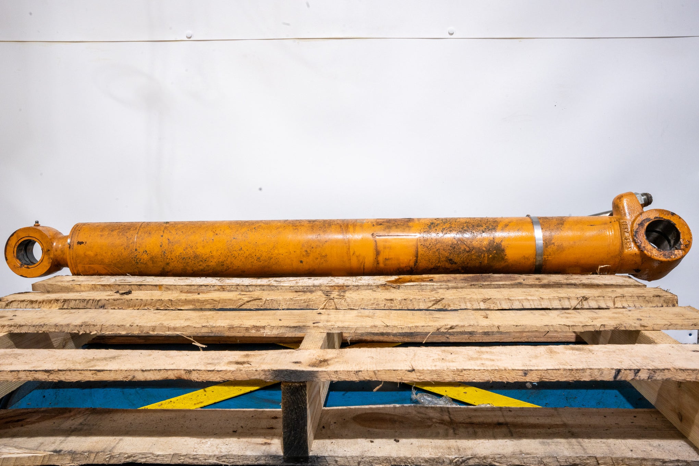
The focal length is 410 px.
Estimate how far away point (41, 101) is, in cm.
104.9
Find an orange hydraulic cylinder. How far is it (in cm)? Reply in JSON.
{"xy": [362, 246], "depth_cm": 77.5}
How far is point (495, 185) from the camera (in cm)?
103.6
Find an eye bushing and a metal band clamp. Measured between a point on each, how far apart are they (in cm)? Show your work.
Eye bushing: pixel (26, 252), depth ≈ 82.7 cm
Metal band clamp: pixel (537, 244), depth ≈ 75.8 cm
Offset in the image plane ≈ 98.7 cm
Depth offset = 82.7 - 75.8 = 6.9 cm
Distance = sqrt(offset in the image plane^2 + depth offset^2) = sqrt(98.7^2 + 6.9^2) = 98.9 cm
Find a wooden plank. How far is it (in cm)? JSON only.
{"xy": [312, 282], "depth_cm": 73.9}
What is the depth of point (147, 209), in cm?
108.4
